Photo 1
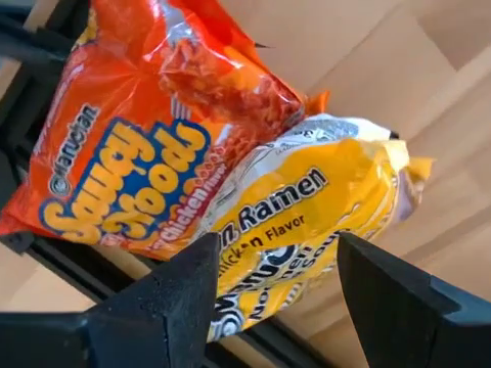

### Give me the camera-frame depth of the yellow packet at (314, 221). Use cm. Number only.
12.1

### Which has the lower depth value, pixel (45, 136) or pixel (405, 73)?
pixel (45, 136)

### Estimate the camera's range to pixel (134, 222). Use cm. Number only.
16.5

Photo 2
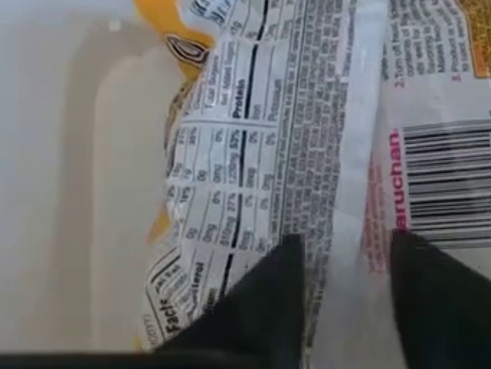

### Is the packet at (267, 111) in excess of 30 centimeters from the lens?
No.

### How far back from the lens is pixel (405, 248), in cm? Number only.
9.2

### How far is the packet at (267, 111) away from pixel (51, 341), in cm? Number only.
11.1

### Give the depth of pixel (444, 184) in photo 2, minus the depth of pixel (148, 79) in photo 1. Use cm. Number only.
-2.7

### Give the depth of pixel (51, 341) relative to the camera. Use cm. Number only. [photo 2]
16.5

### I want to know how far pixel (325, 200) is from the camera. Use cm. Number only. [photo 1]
11.9

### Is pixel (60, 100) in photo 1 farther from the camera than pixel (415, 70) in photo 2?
Yes.

